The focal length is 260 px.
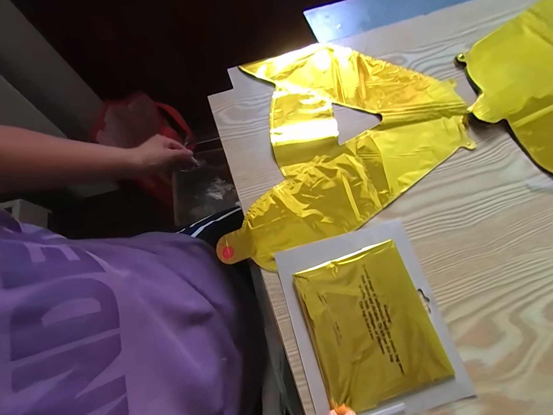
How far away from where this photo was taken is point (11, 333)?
15.5 cm

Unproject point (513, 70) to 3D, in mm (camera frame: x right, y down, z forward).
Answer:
(366, -212, 404)

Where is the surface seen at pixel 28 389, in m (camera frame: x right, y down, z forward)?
(-0.143, 0.106, 0.152)

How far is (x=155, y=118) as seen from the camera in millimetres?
933

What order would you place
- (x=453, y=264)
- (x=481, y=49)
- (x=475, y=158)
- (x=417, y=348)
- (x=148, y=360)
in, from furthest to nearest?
1. (x=481, y=49)
2. (x=475, y=158)
3. (x=453, y=264)
4. (x=417, y=348)
5. (x=148, y=360)

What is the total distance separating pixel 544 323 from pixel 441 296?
0.113 metres

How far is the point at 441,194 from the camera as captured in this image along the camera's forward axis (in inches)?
13.65

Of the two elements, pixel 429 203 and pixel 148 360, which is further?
pixel 429 203

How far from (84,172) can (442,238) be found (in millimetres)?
531

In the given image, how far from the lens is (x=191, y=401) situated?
267 millimetres

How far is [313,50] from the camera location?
0.419m

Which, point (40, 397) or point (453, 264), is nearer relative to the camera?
point (40, 397)

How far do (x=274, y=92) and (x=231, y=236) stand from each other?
0.756 feet

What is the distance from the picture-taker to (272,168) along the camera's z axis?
36.3 centimetres

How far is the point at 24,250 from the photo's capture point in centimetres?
17.7

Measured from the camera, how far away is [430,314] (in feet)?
0.970

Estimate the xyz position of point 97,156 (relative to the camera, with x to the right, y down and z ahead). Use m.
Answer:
(-0.277, -0.079, 0.406)

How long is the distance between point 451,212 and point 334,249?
0.539ft

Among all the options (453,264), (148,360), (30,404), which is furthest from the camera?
(453,264)

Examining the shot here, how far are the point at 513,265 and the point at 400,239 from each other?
5.37 inches

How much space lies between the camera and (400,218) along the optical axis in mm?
334

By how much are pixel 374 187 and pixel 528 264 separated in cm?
19.9

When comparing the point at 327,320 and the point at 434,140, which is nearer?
the point at 327,320
